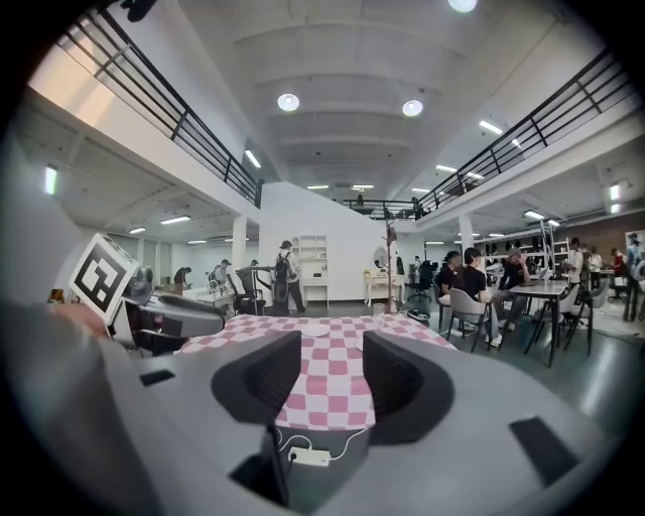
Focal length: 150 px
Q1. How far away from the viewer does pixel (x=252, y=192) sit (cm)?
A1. Approximately 420.4cm.

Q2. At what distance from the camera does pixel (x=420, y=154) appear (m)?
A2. Somewhere near 5.289m.

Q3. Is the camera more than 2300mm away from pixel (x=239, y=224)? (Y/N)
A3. Y.

